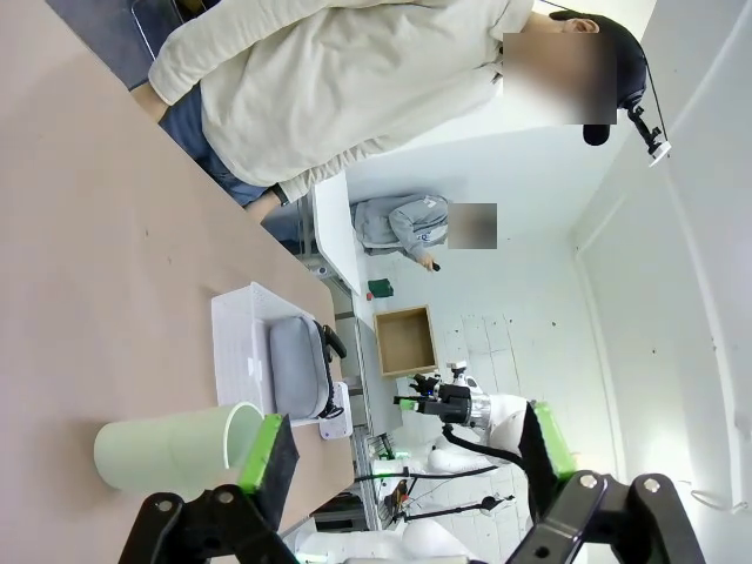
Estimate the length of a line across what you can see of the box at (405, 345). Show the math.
Real size ≈ 36.4 cm
Endpoints: (400, 311), (410, 375)
Size in the image = √((410 − 400)² + (375 − 311)²) = 65 px
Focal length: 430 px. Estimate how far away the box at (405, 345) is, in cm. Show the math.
Depth = focal length × real size ÷ size in the image = 430 × 36.4 ÷ 65 = 240.8 cm
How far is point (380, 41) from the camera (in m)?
0.607
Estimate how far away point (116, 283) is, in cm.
39.9
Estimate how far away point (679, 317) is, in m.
2.047
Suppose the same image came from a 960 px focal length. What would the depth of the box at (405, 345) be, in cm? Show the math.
Depth = focal length × real size ÷ size in the image = 960 × 36.4 ÷ 65 = 537.6 cm
